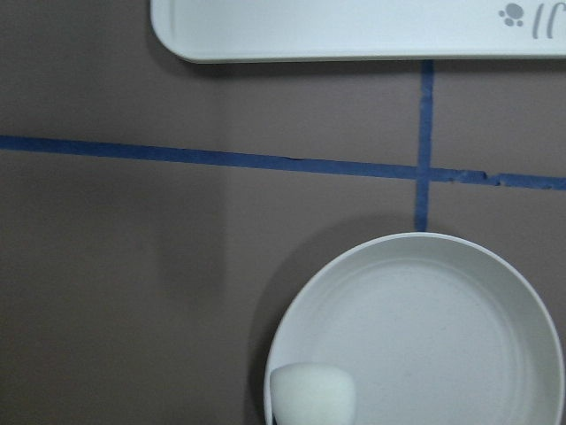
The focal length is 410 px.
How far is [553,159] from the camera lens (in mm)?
315

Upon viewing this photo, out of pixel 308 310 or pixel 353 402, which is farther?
pixel 308 310

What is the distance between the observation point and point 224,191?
0.296m

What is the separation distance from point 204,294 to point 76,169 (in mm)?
126

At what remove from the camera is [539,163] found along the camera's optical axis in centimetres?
31.4

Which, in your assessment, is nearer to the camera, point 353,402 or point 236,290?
point 353,402

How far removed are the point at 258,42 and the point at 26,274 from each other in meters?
0.232

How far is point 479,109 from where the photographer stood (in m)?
0.314

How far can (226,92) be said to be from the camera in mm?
301

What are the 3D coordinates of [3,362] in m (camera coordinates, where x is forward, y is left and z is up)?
(0.278, 0.190, -0.100)

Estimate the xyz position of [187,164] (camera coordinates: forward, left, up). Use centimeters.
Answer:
(29.5, 6.9, 3.6)

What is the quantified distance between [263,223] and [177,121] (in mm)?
96

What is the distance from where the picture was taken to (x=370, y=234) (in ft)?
0.989

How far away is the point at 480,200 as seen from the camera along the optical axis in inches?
12.17

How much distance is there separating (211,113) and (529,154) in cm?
24.2

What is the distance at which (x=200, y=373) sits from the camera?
0.286 meters

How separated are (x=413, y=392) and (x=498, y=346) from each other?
0.232 ft

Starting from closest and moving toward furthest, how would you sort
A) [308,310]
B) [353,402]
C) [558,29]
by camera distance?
[353,402]
[308,310]
[558,29]

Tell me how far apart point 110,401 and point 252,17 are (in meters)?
0.291

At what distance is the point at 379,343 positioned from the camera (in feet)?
0.961

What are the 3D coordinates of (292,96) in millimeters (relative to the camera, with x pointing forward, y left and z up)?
(304, -7, 88)

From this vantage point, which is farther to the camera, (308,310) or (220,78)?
(220,78)

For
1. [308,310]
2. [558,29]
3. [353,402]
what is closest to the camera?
[353,402]
